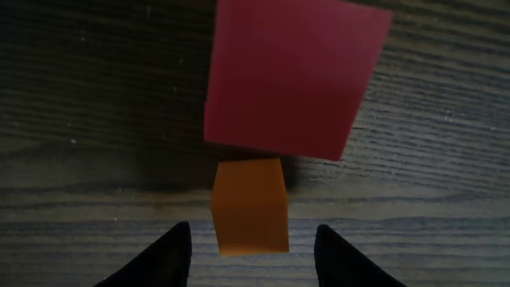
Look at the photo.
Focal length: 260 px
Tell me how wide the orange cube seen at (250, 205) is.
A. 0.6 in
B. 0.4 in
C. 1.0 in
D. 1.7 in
C. 1.0 in
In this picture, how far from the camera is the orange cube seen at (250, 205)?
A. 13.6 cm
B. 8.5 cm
B. 8.5 cm
